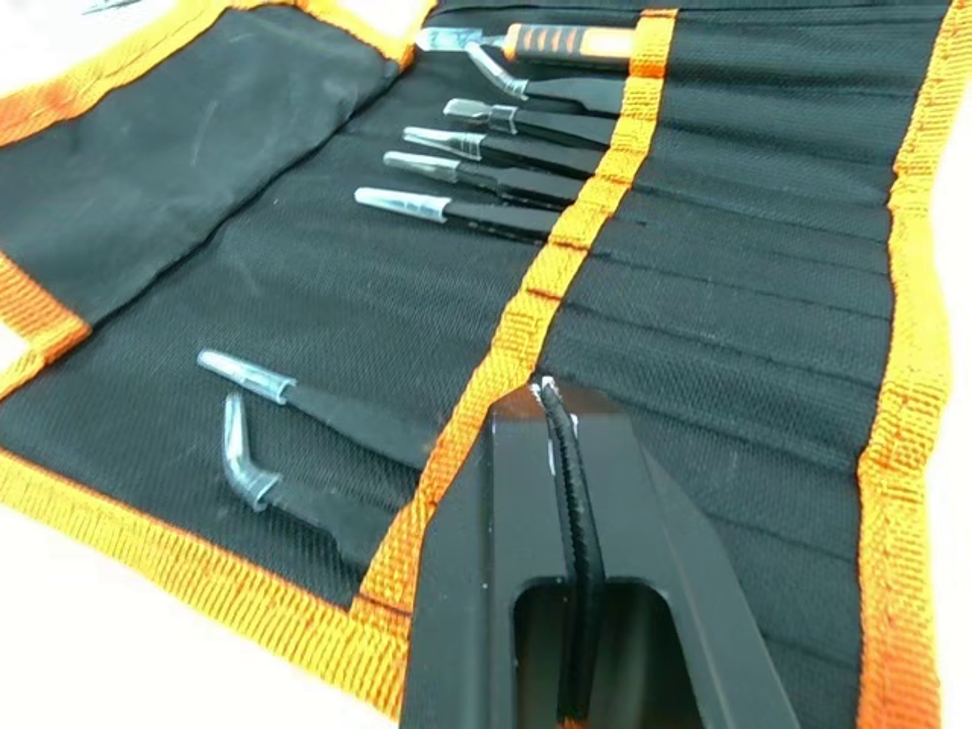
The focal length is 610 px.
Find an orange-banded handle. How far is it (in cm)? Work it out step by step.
Pixel: (544, 44)
Endpoints: (507, 39), (631, 49)
Size in the image = sqrt((631 - 507)^2 + (49 - 39)^2) = 124 px
Real size: about 3.8 cm
Depth = focal length * real size / size in the image = 610 * 3.8 / 124 = 18.7 cm
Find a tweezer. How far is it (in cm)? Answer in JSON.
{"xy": [524, 186], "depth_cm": 15.4}
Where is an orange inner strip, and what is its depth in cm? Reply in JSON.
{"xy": [899, 675], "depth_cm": 7.6}
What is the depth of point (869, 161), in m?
0.143
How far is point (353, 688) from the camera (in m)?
0.082
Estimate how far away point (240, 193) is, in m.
0.158
